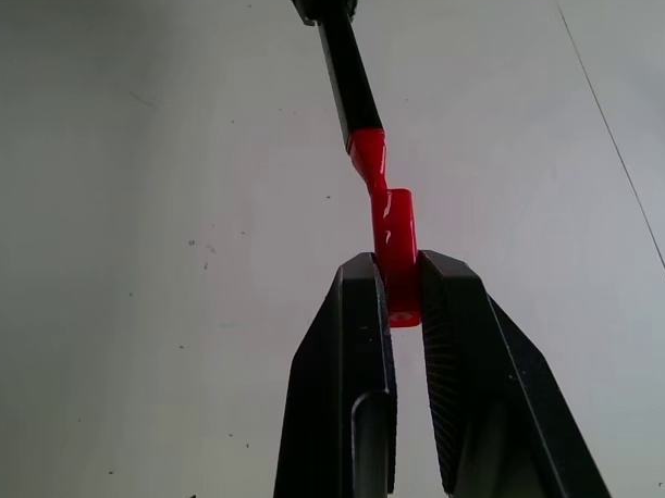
> What's the straight distance from the cap at (396, 248) over to point (206, 492)? Answer in cm. Round it. Number only.
10
> Can you estimate how far point (445, 313) is from point (603, 188)? Answer in cm. Round it. Number only.
24
> which of point (409, 262) and point (554, 49) does the camera see from farther away
point (554, 49)
> Can you tell how far the cap at (396, 248) is from the camera? Answer in cm. Round it. Number only.
10
> I'd like the distance from the camera to point (445, 313). Answer in cm. Round it. Number only.
7
